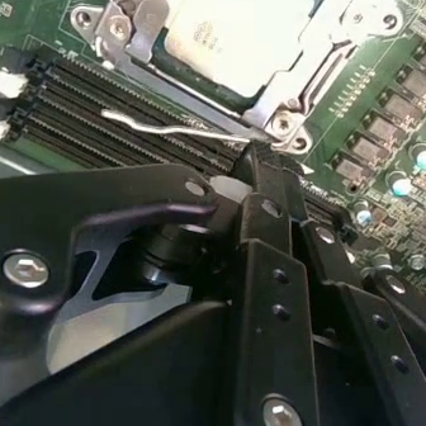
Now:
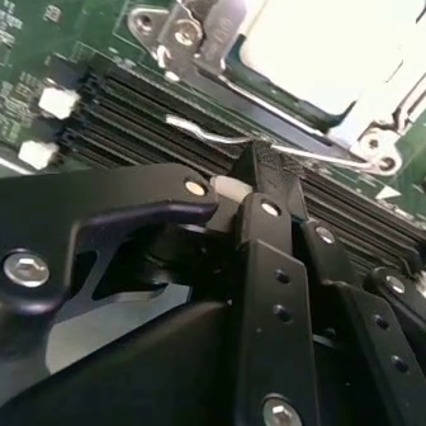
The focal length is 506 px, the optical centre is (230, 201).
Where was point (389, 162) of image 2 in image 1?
[301, 143]
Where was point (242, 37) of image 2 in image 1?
[166, 30]
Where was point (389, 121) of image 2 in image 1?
[297, 104]
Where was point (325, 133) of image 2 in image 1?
[241, 115]
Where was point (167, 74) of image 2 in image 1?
[105, 63]
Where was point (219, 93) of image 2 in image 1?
[150, 79]
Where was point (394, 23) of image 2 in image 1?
[292, 19]
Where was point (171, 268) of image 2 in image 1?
on the gripper
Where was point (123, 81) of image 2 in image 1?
[67, 69]
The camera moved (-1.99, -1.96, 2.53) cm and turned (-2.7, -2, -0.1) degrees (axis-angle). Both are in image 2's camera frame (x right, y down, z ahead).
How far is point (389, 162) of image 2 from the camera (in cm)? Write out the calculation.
Same point in image 1: (301, 143)
Lens distortion: small
Corrected for the turn = (301, 143) rotated by (2.7, 2, 0.1) degrees = (320, 118)
Disparity in x = 320 - 389 = -69 px
Pixels from centre = 320 - 230 = 90 px
Depth = (focal length × move right - pixels from centre × move ahead) / disparity = (506 × (-1.99) - 90 × 2.53) / (-69) = (-1006.94 - 227.7) / (-69) = -1234.64 / (-69) = 17.9 cm
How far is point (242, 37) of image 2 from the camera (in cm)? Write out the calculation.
Same point in image 1: (166, 30)
Lens distortion: small
Corrected for the turn = (166, 30) rotated by (2.7, 2, 0.1) degrees = (183, 4)
Disparity in x = 183 - 242 = -59 px
Pixels from centre = 183 - 230 = -47 px
Depth = (focal length × move right - pixels from centre × move ahead) / disparity = (506 × (-1.99) - (-47) × 2.53) / (-59) = (-1006.94 - (-118.91)) / (-59) = -888.03 / (-59) = 15.1 cm
